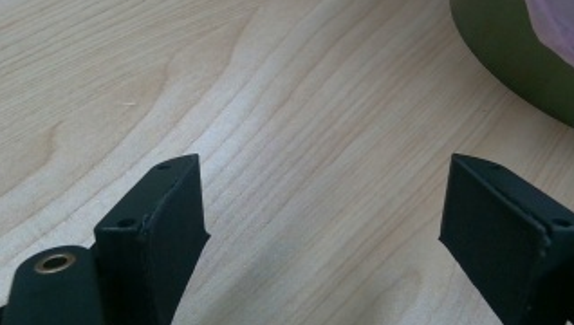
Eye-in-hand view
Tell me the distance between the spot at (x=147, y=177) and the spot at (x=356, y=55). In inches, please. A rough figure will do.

5

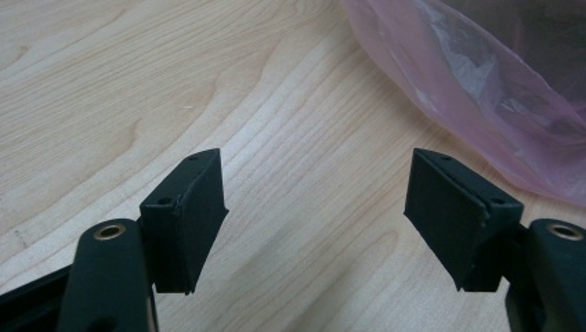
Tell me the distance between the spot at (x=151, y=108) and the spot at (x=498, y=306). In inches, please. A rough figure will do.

7

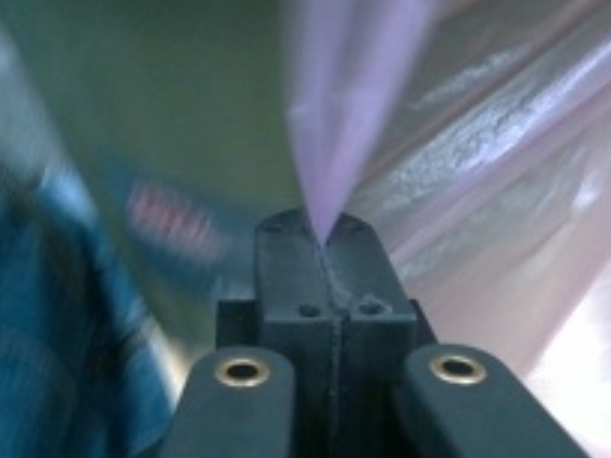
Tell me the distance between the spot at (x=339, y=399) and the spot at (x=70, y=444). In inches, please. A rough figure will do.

6

